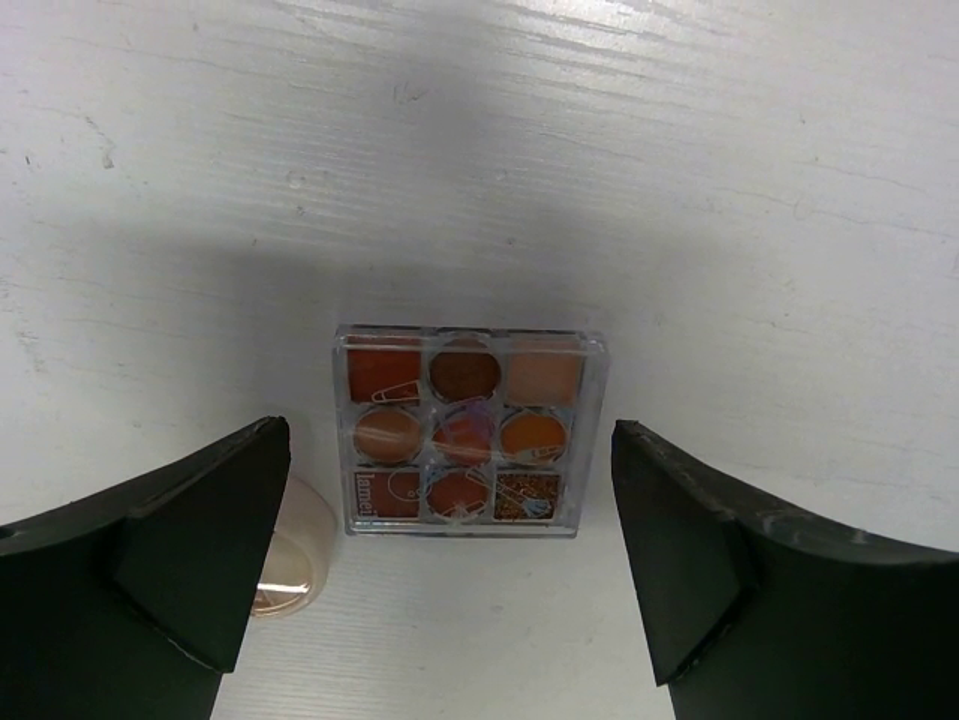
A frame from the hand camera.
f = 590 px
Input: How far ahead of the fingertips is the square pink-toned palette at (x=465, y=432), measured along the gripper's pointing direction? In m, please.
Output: about 0.009 m
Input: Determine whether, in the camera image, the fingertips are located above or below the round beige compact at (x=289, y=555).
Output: above
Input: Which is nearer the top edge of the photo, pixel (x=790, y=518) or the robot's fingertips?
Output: the robot's fingertips
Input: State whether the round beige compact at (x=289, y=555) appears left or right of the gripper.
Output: left
